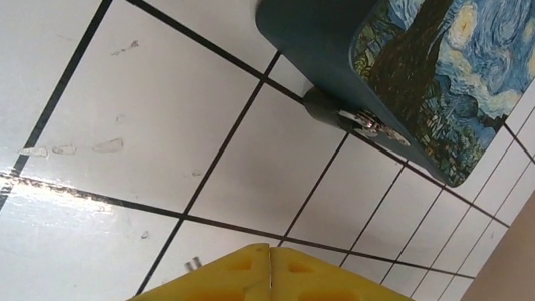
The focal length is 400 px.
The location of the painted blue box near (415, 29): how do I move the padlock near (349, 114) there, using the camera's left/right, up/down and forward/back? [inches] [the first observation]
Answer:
Right by 0.6 in, up by 1.5 in and back by 2.5 in
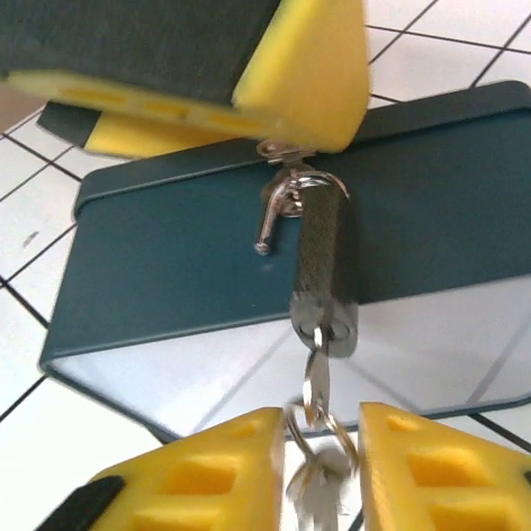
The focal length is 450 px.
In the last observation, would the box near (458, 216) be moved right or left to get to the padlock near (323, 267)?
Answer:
Left
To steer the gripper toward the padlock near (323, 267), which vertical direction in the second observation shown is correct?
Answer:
Up
